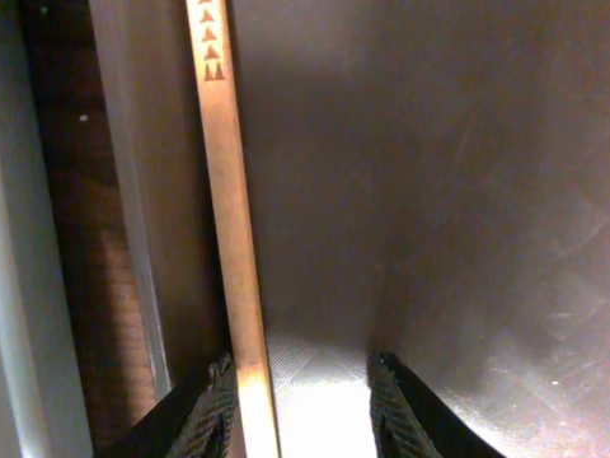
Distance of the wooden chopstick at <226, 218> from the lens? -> Around 9.4 cm.
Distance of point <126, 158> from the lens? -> Around 8.1 cm.
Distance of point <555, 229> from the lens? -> Around 8.6 cm.
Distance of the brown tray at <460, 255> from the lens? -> Around 9.0 cm.
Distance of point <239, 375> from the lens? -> Around 10.0 cm.
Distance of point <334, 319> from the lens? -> Around 9.6 cm.
